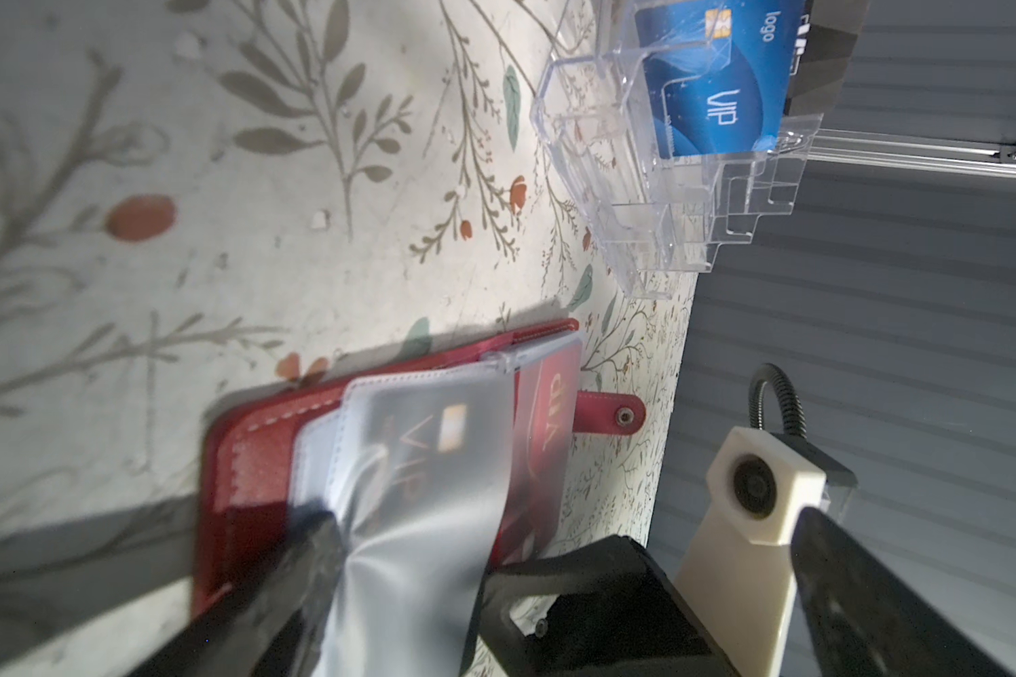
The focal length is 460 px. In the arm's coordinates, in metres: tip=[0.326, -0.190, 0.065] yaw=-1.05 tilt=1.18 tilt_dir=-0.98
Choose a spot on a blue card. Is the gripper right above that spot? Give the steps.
Blue card: pixel (719, 82)
Spot straight below the gripper: (406, 472)
Error right in the image ≈ 0.140 m
Error up in the image ≈ 0.078 m
Image right, in the arm's axes = (cos(yaw), sin(yaw)) = (cos(-1.05), sin(-1.05)) = (0.498, -0.867)
Image up, in the arm's axes = (-sin(yaw), cos(yaw)) = (0.867, 0.498)
Move = error right · image right + error up · image up = 0.140 · (0.498, -0.867) + 0.078 · (0.867, 0.498) = (0.137, -0.083) m
Target = tip + move = (0.326, -0.190) + (0.137, -0.083) = (0.463, -0.273) m
Distance to move = √(0.137² + (-0.083)²) = 0.160 m
Lined up (within 0.02 m)? 0.160 ≥ 0.02, so no
